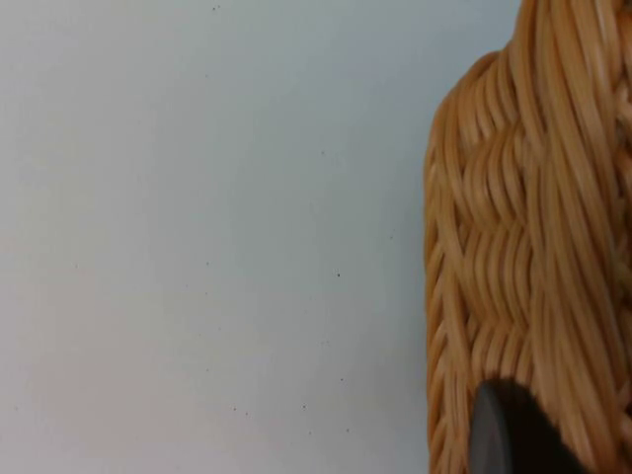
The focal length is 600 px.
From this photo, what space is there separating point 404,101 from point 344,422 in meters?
0.177

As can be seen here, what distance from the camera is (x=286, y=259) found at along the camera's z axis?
0.279 m

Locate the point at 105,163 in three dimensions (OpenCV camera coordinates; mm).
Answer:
(-84, -33, 240)

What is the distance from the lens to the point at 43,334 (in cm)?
21.7

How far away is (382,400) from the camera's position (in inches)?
11.63

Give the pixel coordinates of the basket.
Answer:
(533, 247)

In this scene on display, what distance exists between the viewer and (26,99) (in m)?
0.227

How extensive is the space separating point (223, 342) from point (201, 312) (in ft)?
0.051

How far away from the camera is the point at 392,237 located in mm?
317

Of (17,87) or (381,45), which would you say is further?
(381,45)

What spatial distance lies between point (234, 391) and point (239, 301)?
0.123 ft

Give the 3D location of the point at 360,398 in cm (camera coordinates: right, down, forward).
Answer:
(2.0, 7.2, 28.8)

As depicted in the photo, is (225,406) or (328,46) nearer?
(225,406)

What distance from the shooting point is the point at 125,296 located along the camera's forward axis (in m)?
0.235

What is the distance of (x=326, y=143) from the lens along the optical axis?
30.4 centimetres

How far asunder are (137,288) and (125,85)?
0.276 feet

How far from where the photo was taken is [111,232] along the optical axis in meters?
0.236
